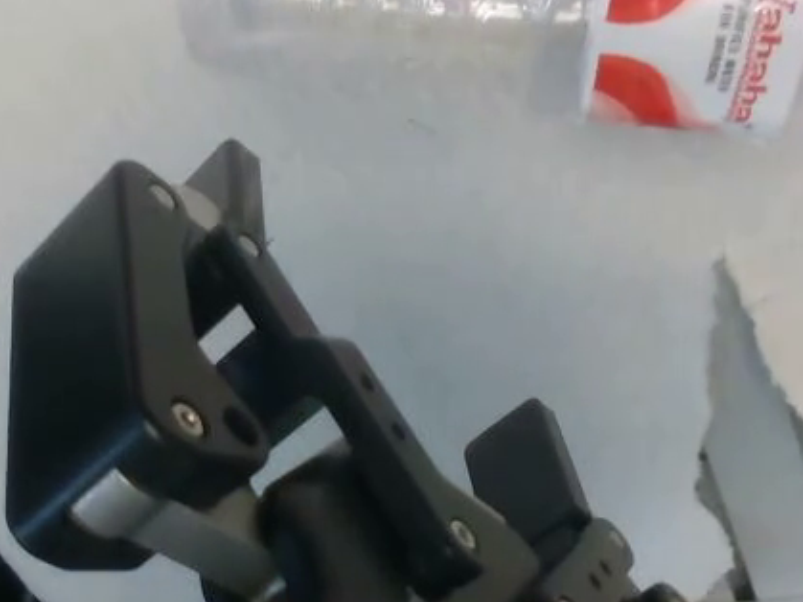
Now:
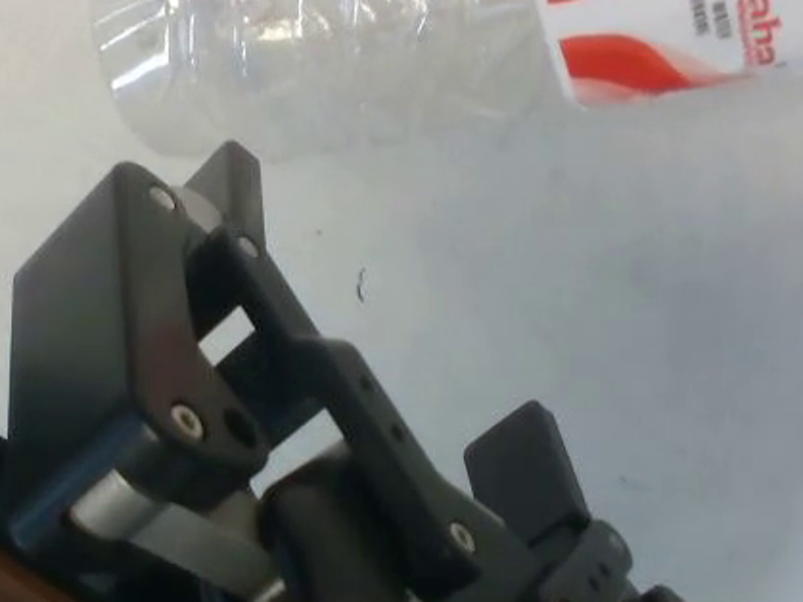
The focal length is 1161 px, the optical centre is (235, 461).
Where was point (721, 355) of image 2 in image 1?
[546, 388]
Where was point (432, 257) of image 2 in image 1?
[339, 243]
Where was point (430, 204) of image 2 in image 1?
[358, 193]
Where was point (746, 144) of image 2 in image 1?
[633, 209]
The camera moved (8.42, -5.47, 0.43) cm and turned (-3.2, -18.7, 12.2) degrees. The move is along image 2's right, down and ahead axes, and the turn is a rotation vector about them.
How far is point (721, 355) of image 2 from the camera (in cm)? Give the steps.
Same point in image 1: (546, 388)
Lens distortion: small
With the camera's turn undone = (546, 388) rotated by (3.2, 18.7, -12.2) degrees = (974, 186)
Parallax in x = 974 - 721 = 253 px
Pixels from centre = 974 - 235 = 739 px
Depth = (focal length * move right - pixels from centre * move ahead) / parallax = (1161 * 8.42 - 739 * 0.43) / 253 = (9775.62 - 317.77) / 253 = 9457.85 / 253 = 37.4 cm
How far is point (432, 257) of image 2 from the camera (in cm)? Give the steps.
Same point in image 1: (339, 243)
Lens distortion: small
With the camera's turn undone = (339, 243) rotated by (3.2, 18.7, -12.2) degrees = (686, 93)
Parallax in x = 686 - 432 = 254 px
Pixels from centre = 686 - 235 = 451 px
Depth = (focal length * move right - pixels from centre * move ahead) / parallax = (1161 * 8.42 - 451 * 0.43) / 254 = (9775.62 - 193.93) / 254 = 9581.69 / 254 = 37.7 cm
